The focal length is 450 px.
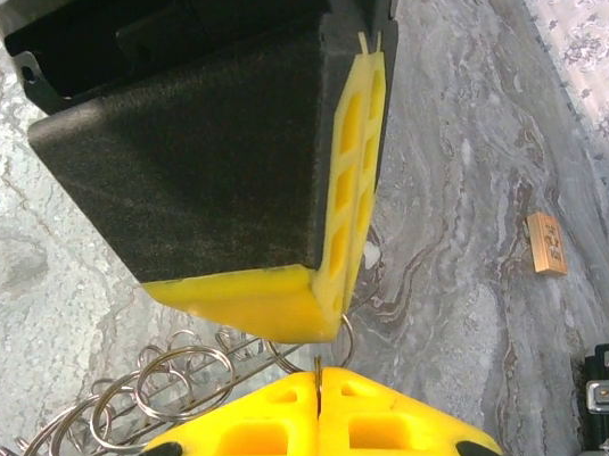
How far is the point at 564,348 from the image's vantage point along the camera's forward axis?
0.395 meters

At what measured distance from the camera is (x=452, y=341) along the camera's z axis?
0.333 metres

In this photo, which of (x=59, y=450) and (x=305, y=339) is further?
(x=59, y=450)

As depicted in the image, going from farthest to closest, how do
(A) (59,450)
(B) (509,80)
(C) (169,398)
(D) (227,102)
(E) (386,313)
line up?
(B) (509,80), (E) (386,313), (C) (169,398), (A) (59,450), (D) (227,102)

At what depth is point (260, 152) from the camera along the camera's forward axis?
6.3 cm

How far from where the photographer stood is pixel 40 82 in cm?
8.0

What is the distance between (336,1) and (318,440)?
0.206ft

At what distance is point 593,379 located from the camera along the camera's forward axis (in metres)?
0.369

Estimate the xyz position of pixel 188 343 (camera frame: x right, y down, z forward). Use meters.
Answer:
(-0.062, 0.062, 0.240)

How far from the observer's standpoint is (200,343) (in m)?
0.243

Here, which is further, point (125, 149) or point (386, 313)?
point (386, 313)

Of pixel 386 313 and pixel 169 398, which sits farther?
pixel 386 313

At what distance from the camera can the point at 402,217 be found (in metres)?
0.355

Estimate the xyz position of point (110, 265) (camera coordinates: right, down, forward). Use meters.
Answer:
(-0.102, 0.020, 0.236)

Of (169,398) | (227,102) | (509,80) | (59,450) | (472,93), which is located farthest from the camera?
(509,80)

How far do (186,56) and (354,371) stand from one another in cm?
25.3

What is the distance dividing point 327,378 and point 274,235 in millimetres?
34

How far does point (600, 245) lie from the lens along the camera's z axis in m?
0.495

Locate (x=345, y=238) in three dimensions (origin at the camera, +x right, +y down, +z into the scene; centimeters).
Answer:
(0.8, 0.2, 8.6)

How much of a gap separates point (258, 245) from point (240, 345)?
0.195 meters

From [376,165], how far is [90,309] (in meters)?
0.180

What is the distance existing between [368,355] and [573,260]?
0.957 ft

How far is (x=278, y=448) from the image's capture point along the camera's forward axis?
73 millimetres
